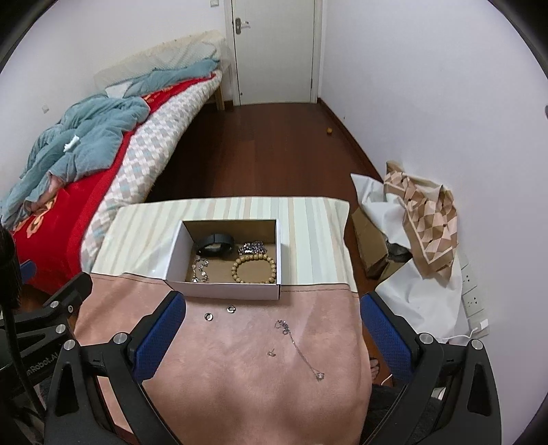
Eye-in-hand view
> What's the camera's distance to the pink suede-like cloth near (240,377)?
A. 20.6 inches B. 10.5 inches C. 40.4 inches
B
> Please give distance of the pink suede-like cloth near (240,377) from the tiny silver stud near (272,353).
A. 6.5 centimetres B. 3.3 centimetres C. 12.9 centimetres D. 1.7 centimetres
A
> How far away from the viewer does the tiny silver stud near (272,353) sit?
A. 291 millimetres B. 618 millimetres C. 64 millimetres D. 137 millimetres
A
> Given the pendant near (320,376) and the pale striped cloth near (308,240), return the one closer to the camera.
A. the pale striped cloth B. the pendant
B
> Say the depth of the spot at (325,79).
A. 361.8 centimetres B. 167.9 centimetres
B
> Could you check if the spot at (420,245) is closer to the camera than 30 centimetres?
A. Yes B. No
B
